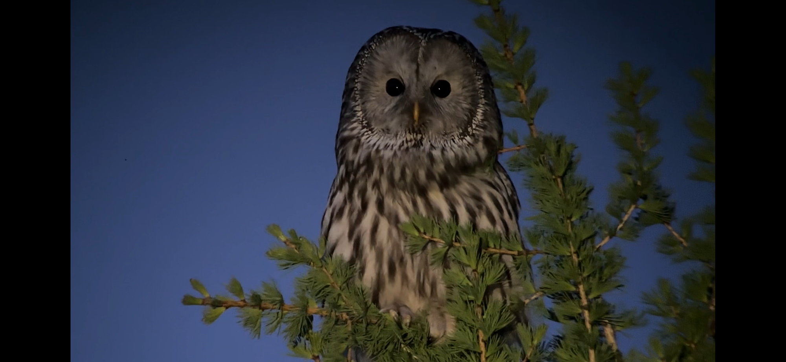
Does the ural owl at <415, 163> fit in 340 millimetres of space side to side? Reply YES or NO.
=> YES
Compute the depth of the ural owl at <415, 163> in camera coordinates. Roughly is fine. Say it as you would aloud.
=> one thousand five millimetres
